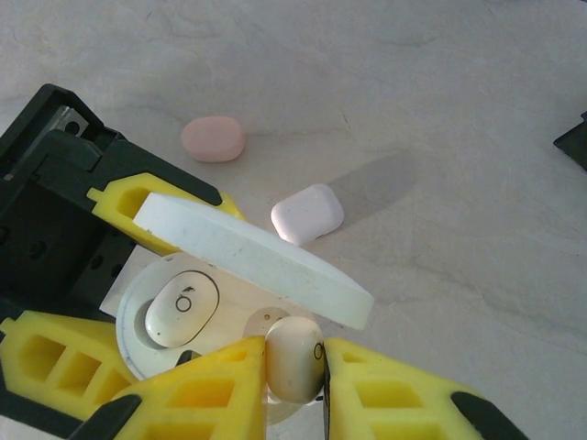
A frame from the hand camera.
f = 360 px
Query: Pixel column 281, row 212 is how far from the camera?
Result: 31.2 cm.
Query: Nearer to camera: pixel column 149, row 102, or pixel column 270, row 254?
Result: Pixel column 270, row 254.
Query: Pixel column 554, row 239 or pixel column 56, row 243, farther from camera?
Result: Pixel column 554, row 239.
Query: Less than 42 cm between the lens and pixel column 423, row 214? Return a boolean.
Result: True
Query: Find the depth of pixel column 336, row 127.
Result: 35.9 cm.
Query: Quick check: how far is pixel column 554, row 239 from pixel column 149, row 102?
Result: 41.6 cm.
